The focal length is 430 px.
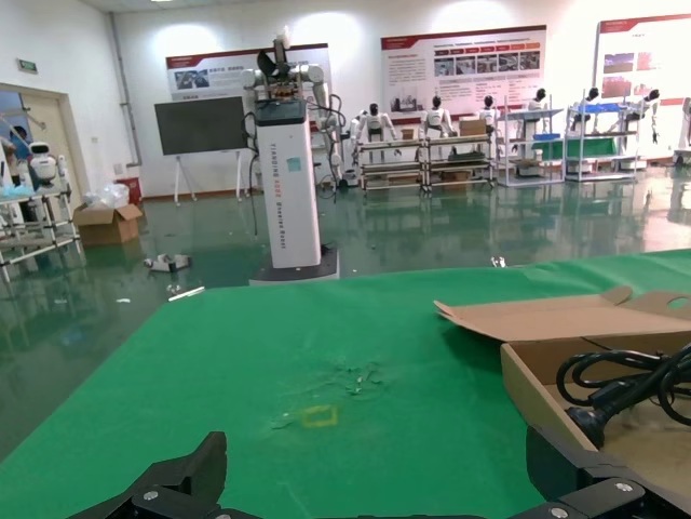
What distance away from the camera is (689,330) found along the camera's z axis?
465 mm

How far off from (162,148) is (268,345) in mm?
6843

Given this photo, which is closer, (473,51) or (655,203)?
(655,203)

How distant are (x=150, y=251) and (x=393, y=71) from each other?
14.356 ft

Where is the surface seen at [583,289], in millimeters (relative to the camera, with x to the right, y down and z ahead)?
(425, 56, 742)

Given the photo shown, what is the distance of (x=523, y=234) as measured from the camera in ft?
12.706

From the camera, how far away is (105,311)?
309.3cm

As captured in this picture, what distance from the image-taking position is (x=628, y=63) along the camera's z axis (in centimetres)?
607.5

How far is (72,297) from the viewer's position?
338.0cm

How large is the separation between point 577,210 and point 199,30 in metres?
5.758

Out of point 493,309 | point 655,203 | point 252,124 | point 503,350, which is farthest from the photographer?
point 655,203

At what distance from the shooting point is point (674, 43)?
5967 mm

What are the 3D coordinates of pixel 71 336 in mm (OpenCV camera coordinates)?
(-1789, 524, 2772)

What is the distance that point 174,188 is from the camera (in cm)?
694.4

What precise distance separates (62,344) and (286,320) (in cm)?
265.2

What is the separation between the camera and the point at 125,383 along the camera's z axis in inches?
22.27

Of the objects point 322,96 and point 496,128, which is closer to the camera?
point 322,96

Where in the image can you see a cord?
[626, 383]
